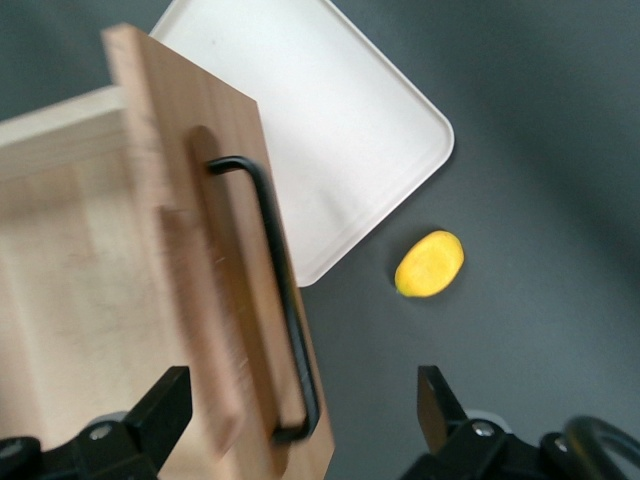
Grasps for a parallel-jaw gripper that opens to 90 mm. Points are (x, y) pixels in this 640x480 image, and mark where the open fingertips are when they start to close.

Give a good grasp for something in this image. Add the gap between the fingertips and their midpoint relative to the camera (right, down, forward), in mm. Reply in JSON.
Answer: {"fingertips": [[402, 243], [454, 285]], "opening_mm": 74, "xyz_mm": [117, 27, 435]}

